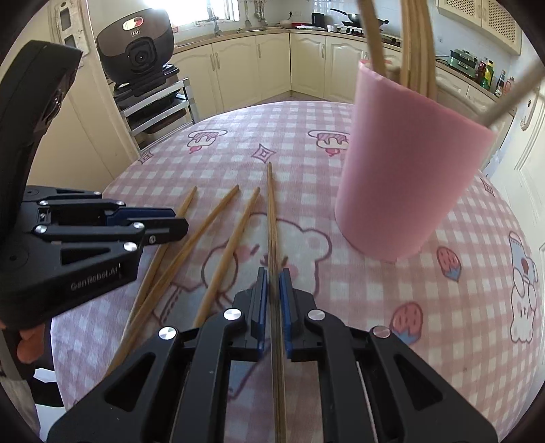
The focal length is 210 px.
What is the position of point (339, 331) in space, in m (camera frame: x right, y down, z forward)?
(0.025, 0.040, 0.067)

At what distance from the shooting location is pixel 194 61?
104.5 centimetres

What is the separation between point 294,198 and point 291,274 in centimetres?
6.3

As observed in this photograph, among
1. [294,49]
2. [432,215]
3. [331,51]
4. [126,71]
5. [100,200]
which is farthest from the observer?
[294,49]

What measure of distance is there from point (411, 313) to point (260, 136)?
0.22 metres

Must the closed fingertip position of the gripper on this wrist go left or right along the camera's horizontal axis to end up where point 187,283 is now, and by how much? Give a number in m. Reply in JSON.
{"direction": "left", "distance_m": 0.057}

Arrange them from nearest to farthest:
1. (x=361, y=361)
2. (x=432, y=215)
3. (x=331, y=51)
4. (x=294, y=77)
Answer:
(x=361, y=361) < (x=432, y=215) < (x=331, y=51) < (x=294, y=77)

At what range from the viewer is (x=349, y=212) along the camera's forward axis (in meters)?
0.13

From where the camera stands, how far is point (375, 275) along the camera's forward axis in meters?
0.12

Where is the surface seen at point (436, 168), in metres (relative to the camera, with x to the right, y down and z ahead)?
(0.067, -0.022, 0.065)

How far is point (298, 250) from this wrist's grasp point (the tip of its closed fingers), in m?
0.03

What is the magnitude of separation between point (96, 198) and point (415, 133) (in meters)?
0.19

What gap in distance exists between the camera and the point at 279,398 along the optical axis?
84 millimetres

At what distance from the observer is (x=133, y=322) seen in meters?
0.11

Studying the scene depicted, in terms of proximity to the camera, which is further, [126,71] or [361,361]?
[126,71]

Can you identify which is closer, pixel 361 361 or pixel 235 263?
pixel 361 361

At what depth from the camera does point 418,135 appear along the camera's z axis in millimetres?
61

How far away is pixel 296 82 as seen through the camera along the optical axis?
177.8cm

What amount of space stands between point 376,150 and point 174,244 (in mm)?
145

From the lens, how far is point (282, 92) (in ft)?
6.00

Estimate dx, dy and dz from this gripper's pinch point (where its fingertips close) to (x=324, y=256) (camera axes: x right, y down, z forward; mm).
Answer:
(34, -14, 6)

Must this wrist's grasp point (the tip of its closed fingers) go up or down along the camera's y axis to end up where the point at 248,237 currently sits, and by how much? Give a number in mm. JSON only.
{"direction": "up", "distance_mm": 25}

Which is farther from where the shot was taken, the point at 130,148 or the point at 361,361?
the point at 130,148

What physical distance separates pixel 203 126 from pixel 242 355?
0.27 metres

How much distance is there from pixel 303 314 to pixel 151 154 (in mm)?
251

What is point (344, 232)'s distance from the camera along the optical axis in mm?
141

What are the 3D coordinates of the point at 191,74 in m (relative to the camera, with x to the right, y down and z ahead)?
(-0.545, -1.005, 1.100)
